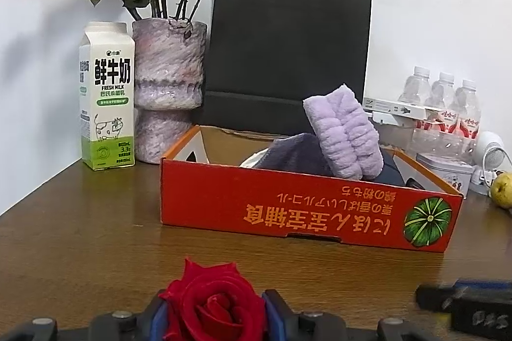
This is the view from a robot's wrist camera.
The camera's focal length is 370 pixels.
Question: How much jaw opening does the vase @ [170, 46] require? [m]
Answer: I'd put it at 0.109 m.

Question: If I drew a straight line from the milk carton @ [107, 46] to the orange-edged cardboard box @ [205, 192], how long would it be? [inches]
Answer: Estimated: 11.9 in.

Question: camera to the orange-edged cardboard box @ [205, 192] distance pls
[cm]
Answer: Somewhere near 36.2 cm.

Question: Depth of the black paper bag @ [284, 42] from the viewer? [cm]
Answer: It's roughly 52.5 cm from the lens.

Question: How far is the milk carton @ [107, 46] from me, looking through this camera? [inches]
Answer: About 19.3 in.

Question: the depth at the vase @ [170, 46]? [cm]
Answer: About 52.1 cm from the camera.

